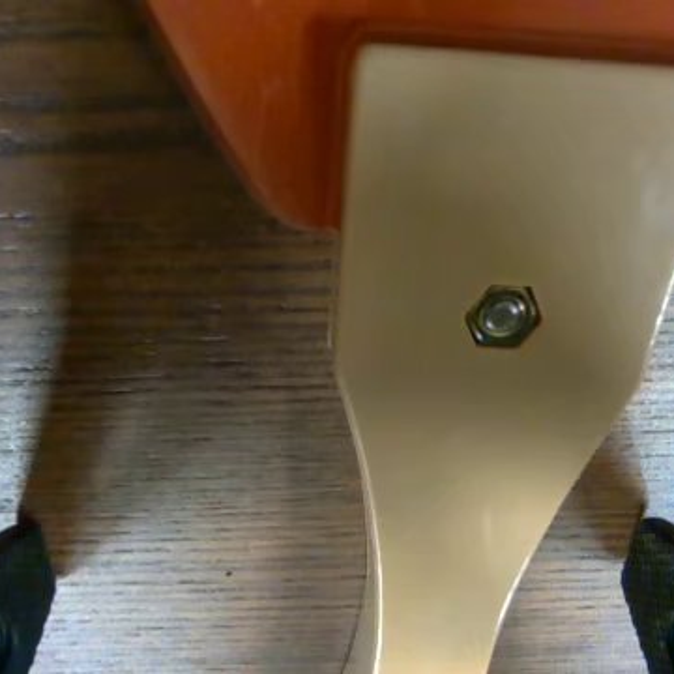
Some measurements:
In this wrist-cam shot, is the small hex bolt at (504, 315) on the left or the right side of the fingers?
Right
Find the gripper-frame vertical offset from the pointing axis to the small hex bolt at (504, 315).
Up by 4.7 cm
